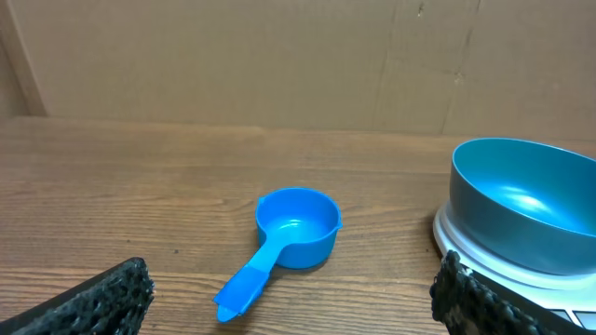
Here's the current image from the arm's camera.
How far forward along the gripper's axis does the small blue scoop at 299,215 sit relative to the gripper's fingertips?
22.0 centimetres

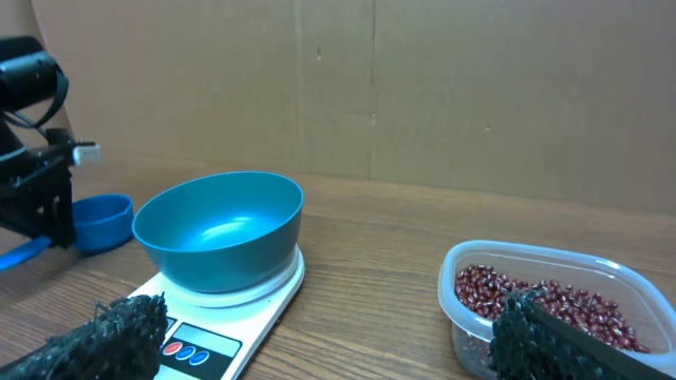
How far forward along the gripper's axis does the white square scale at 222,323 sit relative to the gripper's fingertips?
16.0 centimetres

